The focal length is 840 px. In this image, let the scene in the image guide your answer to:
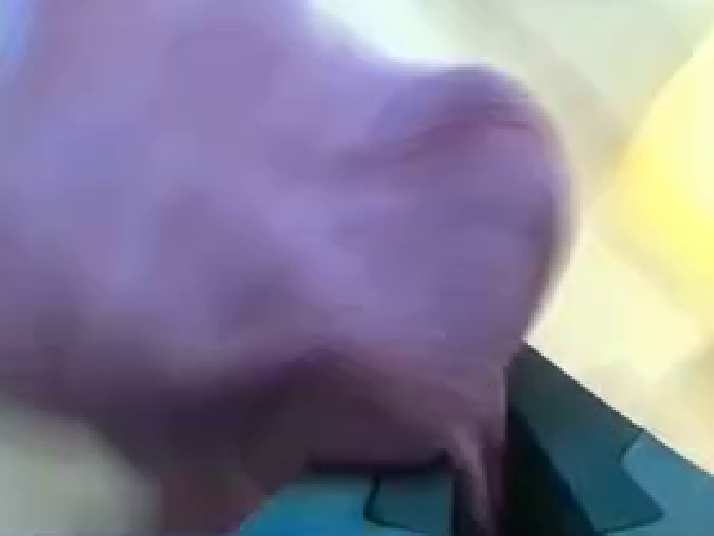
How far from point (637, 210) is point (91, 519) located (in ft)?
0.649

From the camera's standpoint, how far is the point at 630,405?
26.8 cm

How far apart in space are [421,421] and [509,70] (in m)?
0.232

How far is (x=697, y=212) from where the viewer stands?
0.286 meters

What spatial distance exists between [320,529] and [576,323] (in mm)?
224

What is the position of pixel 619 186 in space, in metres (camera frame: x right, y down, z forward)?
(0.091, -0.028, 0.285)

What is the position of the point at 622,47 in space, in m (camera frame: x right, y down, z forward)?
(0.096, -0.080, 0.296)

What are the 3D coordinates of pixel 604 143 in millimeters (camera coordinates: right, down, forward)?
(87, -44, 288)

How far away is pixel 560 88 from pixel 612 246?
5.9 centimetres

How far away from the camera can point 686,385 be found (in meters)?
0.272

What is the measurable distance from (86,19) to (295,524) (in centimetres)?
10.3

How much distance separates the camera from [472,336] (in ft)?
0.319

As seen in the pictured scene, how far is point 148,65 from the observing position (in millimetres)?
132

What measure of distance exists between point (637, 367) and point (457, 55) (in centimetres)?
12.2

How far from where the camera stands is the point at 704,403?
271 mm

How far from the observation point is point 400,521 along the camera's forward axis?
0.062m

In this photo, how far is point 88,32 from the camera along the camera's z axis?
0.136 meters

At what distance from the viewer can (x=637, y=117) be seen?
0.291 m
